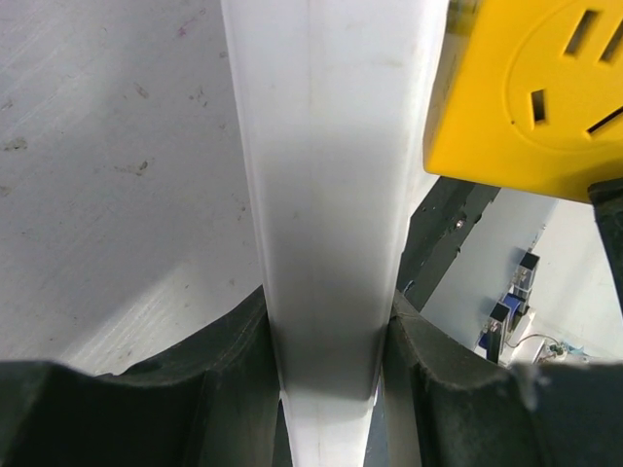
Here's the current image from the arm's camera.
> Estimate the distance between the camera and the point at (137,245).
A. 13.9 centimeters
B. 28.0 centimeters
A
> What's the depth to the point at (105,69)?
A. 22.3 centimeters
B. 11.1 centimeters
C. 5.5 centimeters
B
> Please tell me the depth of the point at (298,220) as seen from the camera.
A. 28.6 centimeters
B. 15.0 centimeters
C. 7.9 centimeters
D. 54.5 centimeters
C
